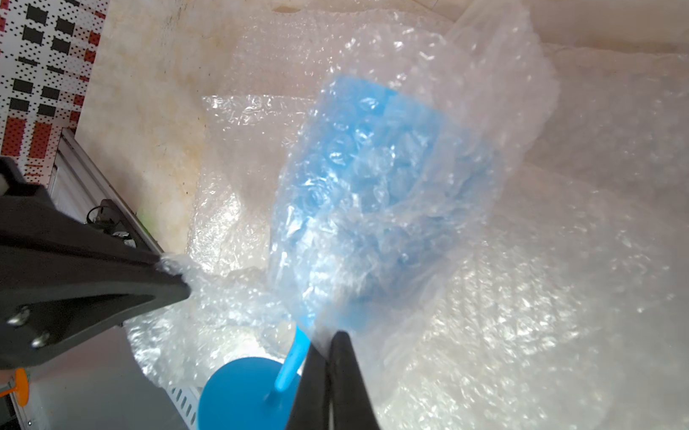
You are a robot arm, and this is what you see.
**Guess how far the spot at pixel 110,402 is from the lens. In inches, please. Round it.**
16 in

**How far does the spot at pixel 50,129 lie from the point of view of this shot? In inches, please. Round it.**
19 in

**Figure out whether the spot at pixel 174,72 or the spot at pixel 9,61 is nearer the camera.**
the spot at pixel 174,72

